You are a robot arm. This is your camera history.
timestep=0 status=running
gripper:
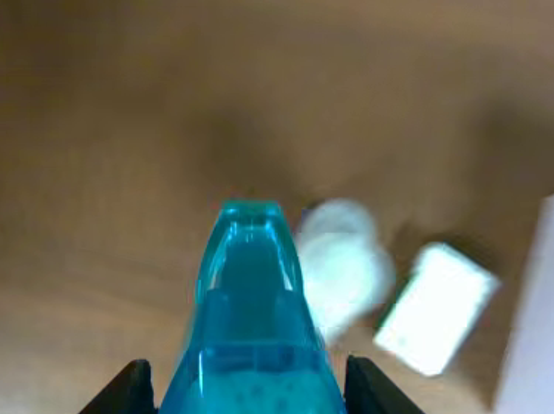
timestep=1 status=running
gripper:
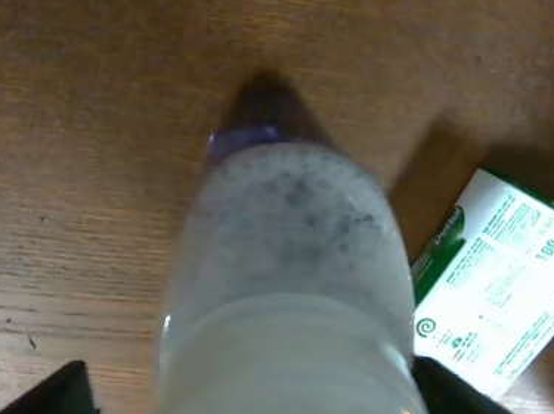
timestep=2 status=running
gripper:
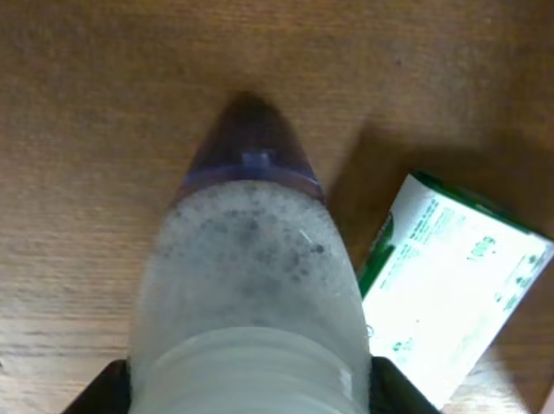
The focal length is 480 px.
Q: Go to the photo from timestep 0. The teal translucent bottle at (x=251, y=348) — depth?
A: The distance from the camera to the teal translucent bottle at (x=251, y=348) is 78 mm.
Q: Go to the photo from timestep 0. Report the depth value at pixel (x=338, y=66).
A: Along the camera's viewing axis, pixel (x=338, y=66) is 400 mm out.
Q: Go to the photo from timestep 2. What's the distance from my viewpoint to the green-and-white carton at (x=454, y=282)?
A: From where the picture was taken, the green-and-white carton at (x=454, y=282) is about 171 mm away.
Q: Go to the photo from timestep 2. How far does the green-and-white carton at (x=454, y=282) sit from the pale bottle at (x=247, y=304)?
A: The pale bottle at (x=247, y=304) and the green-and-white carton at (x=454, y=282) are 112 mm apart.
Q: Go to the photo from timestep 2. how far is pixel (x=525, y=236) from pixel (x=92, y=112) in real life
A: Going straight from pixel (x=92, y=112) to pixel (x=525, y=236) covers 158 mm.
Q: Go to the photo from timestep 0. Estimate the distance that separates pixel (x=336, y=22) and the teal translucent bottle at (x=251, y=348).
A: The Euclidean distance from pixel (x=336, y=22) to the teal translucent bottle at (x=251, y=348) measures 374 mm.
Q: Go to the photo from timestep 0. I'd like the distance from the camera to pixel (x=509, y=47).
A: The depth of pixel (x=509, y=47) is 408 mm.
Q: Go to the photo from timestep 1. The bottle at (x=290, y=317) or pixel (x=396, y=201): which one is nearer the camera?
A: Comparing how far the bottle at (x=290, y=317) and pixel (x=396, y=201) are from the camera, the nearer is the bottle at (x=290, y=317).
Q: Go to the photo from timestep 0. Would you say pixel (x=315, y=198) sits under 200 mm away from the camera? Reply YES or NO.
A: NO.
